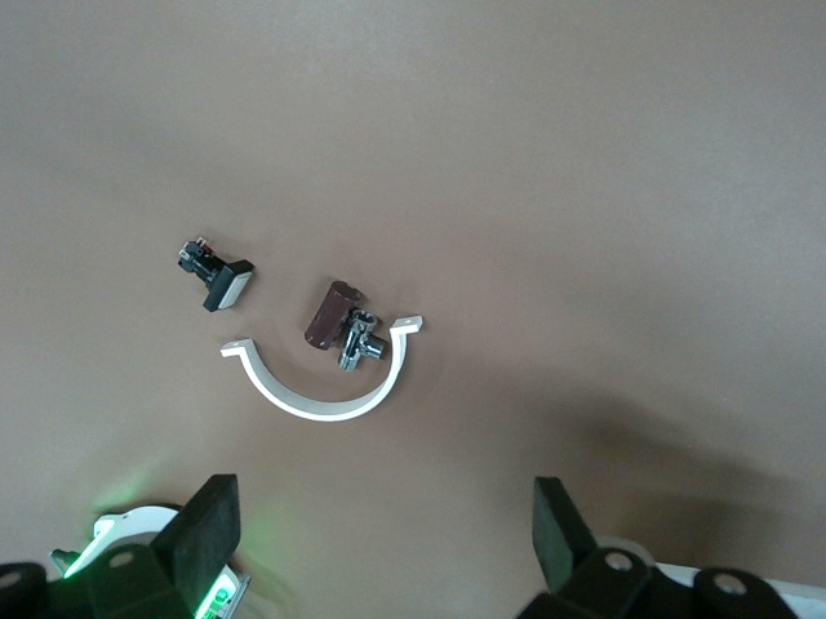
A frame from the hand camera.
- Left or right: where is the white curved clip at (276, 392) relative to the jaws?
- Pretty sure it's left.
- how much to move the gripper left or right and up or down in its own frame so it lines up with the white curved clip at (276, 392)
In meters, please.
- It's 0.131 meters left and 0.045 meters down.
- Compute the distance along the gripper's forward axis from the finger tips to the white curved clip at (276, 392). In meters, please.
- About 0.335 meters.
